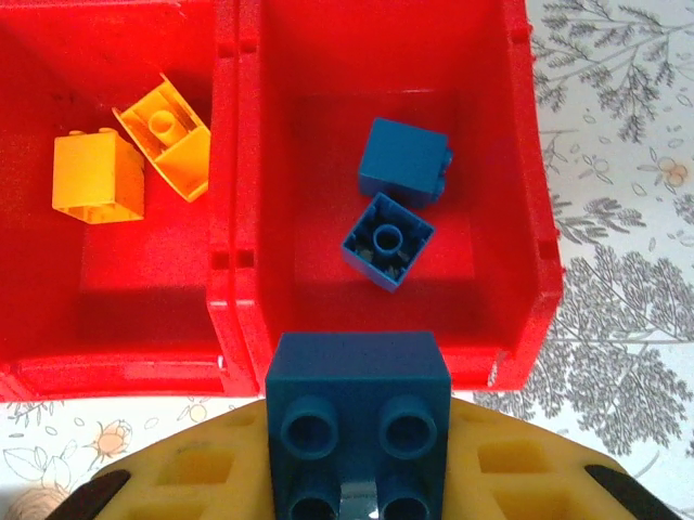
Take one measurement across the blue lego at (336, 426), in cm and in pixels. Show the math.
Actual size ≈ 2.9 cm
Edges: (268, 426), (448, 426)
Size in the image = 448 - 268 = 180 px
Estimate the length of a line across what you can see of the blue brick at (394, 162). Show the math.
Actual size ≈ 4.1 cm
Edges: (364, 154), (444, 175)
Size in the image = √((444 - 364)² + (175 - 154)²) = 83 px
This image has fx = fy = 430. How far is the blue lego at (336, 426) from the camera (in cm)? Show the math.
Depth = focal length × actual size / size in the image = 430 × 2.9 / 180 = 6.9 cm
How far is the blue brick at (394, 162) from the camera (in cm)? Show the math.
Depth = focal length × actual size / size in the image = 430 × 4.1 / 83 = 21.2 cm
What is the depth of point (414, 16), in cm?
19.1
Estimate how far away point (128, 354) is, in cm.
18.8
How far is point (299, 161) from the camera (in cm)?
24.3
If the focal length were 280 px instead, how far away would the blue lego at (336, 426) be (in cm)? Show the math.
Depth = focal length × actual size / size in the image = 280 × 2.9 / 180 = 4.5 cm
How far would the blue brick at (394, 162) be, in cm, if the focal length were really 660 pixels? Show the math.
Depth = focal length × actual size / size in the image = 660 × 4.1 / 83 = 32.6 cm
